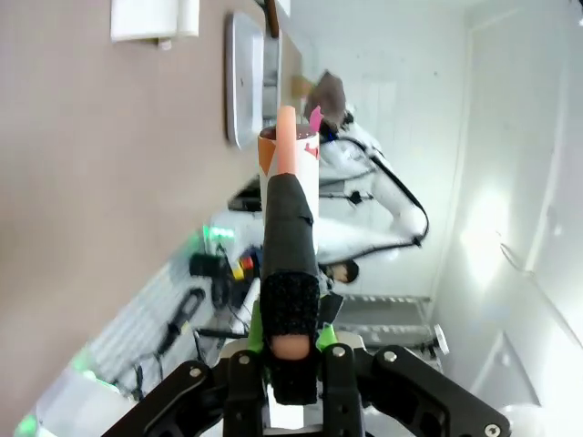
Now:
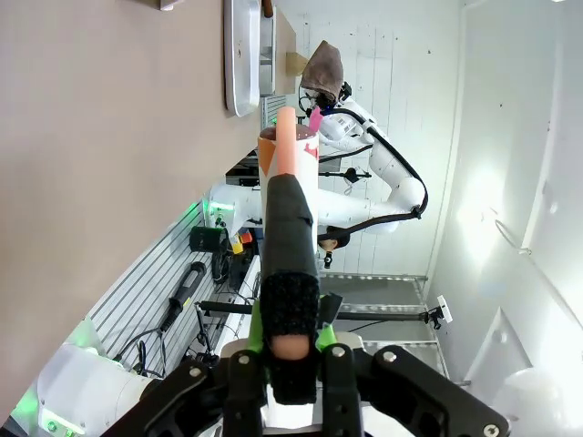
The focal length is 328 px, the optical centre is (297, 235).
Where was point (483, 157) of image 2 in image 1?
[487, 179]
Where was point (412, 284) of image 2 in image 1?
[415, 305]
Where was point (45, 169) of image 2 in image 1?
[43, 212]
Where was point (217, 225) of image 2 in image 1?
[217, 251]
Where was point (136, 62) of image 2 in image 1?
[133, 100]
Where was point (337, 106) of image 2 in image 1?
[339, 133]
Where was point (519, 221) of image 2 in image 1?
[523, 243]
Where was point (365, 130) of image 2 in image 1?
[368, 157]
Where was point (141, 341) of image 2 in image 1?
[139, 365]
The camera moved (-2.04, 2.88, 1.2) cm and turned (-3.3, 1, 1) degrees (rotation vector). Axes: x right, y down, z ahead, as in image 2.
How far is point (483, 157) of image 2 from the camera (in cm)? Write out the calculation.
Same point in image 1: (487, 179)
Lens distortion: too large to triangulate
Depth ≈ 300.0 cm
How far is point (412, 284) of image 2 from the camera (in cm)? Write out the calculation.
Same point in image 1: (415, 305)
Lens distortion: too large to triangulate
Depth ≈ 465.2 cm
